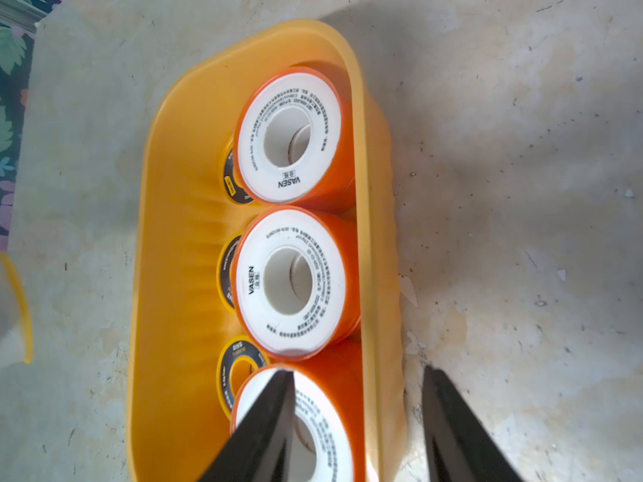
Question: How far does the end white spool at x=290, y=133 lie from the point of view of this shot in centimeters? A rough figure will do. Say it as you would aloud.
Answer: eighteen centimetres

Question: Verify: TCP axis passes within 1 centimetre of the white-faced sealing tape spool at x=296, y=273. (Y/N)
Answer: N

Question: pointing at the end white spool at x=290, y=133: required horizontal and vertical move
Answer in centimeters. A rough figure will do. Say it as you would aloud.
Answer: left by three centimetres / up by four centimetres

